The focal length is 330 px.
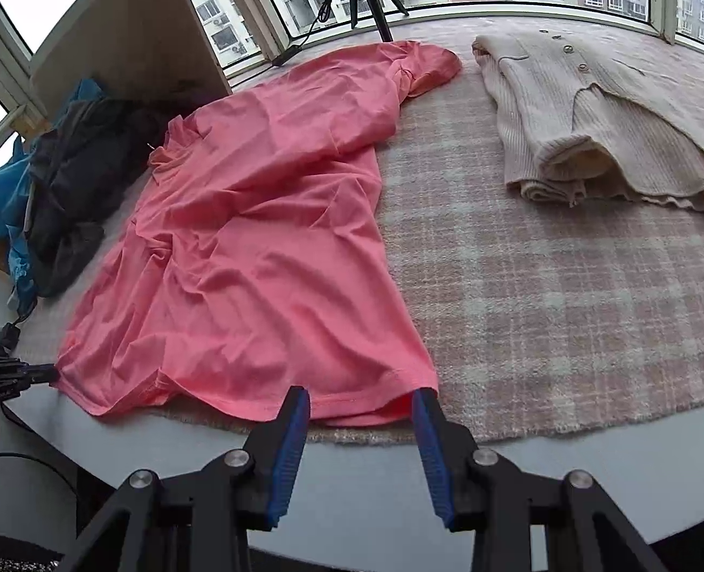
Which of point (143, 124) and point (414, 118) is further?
point (143, 124)

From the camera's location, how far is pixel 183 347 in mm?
222

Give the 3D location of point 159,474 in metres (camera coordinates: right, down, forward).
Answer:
(-0.139, 0.131, 0.179)

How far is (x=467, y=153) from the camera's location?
24.4 centimetres

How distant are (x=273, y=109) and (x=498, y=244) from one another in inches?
13.44

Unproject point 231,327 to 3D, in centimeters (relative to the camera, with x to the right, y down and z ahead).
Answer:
(-8.3, 2.8, 21.8)

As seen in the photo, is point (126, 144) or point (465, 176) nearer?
point (465, 176)

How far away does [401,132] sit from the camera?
28.4cm

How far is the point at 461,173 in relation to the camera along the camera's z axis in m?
0.234

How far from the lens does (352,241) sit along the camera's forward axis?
217mm

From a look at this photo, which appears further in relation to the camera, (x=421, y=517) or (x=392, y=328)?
(x=392, y=328)

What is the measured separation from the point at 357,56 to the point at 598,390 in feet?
1.577

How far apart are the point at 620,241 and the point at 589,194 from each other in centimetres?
4.0

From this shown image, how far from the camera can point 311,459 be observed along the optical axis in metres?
0.161

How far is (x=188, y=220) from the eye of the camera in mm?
294

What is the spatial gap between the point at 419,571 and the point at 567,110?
317 mm

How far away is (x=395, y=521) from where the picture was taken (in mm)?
132

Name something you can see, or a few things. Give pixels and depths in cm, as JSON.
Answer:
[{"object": "checked cloth", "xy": [575, 300], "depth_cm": 15.7}]
